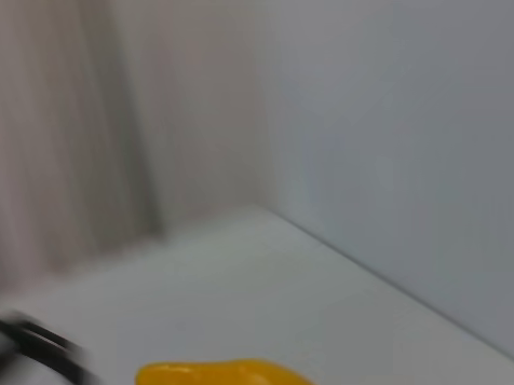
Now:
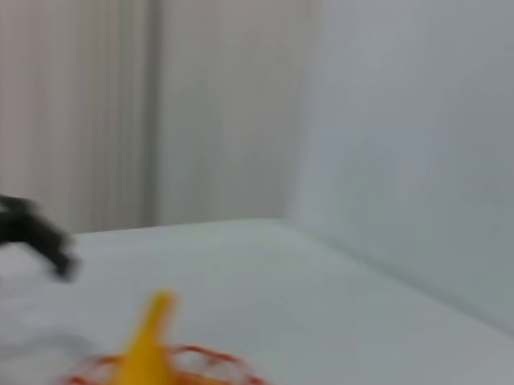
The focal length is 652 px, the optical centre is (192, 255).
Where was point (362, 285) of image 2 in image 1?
[374, 335]
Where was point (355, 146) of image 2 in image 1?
[353, 169]
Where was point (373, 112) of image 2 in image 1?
[366, 139]
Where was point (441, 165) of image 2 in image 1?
[441, 206]
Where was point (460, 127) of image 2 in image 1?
[457, 173]
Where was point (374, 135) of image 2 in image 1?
[370, 162]
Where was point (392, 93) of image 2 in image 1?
[384, 124]
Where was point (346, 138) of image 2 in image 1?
[342, 159]
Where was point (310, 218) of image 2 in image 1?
[316, 230]
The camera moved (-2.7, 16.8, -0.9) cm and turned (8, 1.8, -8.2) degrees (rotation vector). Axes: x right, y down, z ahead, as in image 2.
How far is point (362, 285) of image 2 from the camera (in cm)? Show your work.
Same point in image 1: (374, 335)
Lens distortion: small
Corrected for the turn = (374, 335) rotated by (-8, -1.8, 8.2) degrees = (337, 453)
Shift in y = 453 - 285 = 168 px
Pixels from centre = 453 - 255 = 198 px
Depth = (focal length × move down - pixels from centre × move ahead) / shift = (652 × 16.8 - 198 × (-0.9)) / 168 = (10953.6 - (-178.2)) / 168 = 11131.8 / 168 = 66.3 cm
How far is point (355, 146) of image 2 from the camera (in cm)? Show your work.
Same point in image 1: (353, 169)
Lens distortion: small
Corrected for the turn = (353, 169) rotated by (-8, -1.8, 8.2) degrees = (335, 283)
Shift in y = 283 - 146 = 137 px
Pixels from centre = 283 - 255 = 28 px
Depth = (focal length × move down - pixels from centre × move ahead) / shift = (652 × 16.8 - 28 × (-0.9)) / 137 = (10953.6 - (-25.2)) / 137 = 10978.8 / 137 = 80.1 cm
